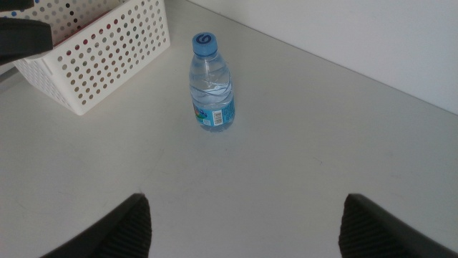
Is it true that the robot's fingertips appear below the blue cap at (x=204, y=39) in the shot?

yes

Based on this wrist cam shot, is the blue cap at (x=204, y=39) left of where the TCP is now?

yes

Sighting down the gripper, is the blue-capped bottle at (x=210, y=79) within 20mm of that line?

no

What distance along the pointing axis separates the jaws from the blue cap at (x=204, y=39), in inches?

about 12.9in

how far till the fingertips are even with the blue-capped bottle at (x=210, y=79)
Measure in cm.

about 33.4cm

